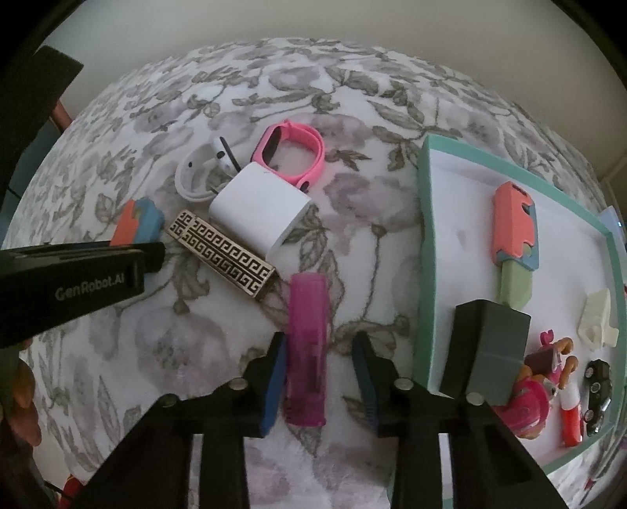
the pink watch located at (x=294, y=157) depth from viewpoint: 165mm
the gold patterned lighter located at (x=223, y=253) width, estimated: 19mm
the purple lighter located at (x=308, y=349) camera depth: 110mm
